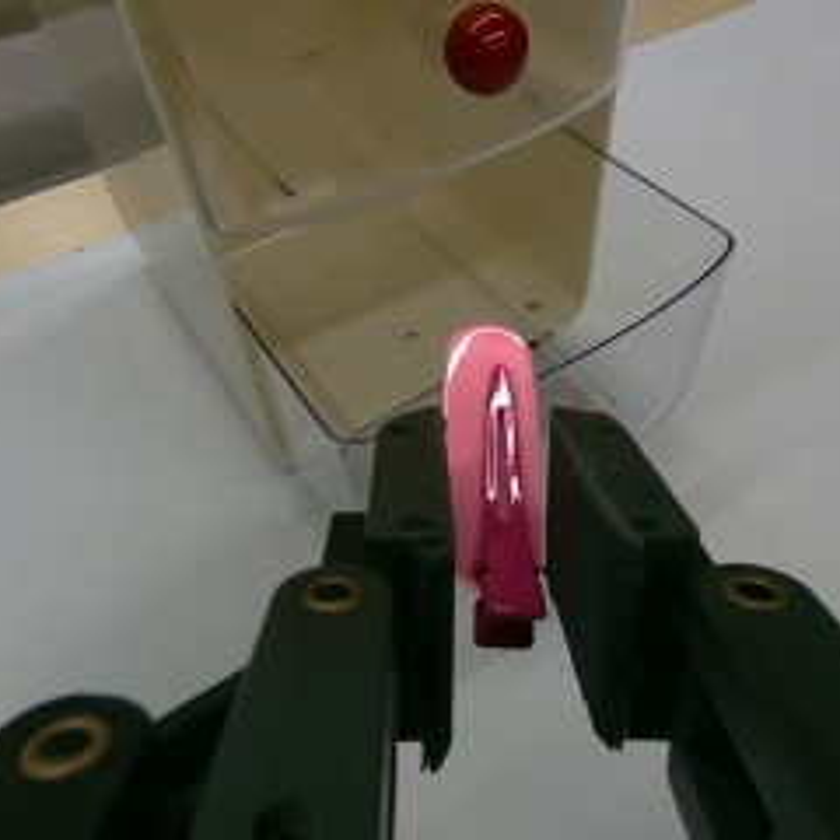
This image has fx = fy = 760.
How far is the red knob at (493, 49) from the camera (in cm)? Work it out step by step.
Physical size ≈ 1.6 cm
Edges: (446, 49), (526, 49)
Size in pixels = 526 − 446 = 80 px
Distance = focal length × physical size ÷ size in pixels = 760 × 1.6 ÷ 80 = 15.2 cm
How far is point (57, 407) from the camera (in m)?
0.285
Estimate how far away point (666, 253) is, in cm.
22.8
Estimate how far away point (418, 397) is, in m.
0.258
